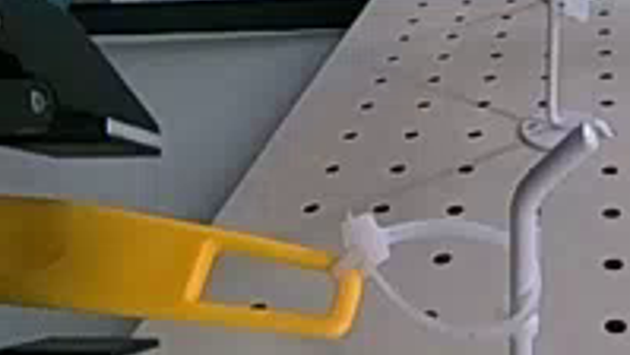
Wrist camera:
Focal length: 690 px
Depth to the white peg hook near (x=523, y=353), please. Write unknown for anything that's not in the picture. 12.2 cm
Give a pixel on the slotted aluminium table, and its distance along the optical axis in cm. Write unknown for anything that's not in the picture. unknown
Which of the spot at pixel (x=612, y=198) and the spot at pixel (x=362, y=118) is at the front, depth-wise? the spot at pixel (x=612, y=198)
how about the spot at pixel (x=201, y=61), is it farther than 100 cm from the camera
Yes or no? no
For this image, determine the depth of the yellow handle near (x=118, y=264). Write unknown for anything that's not in the picture. 12.6 cm
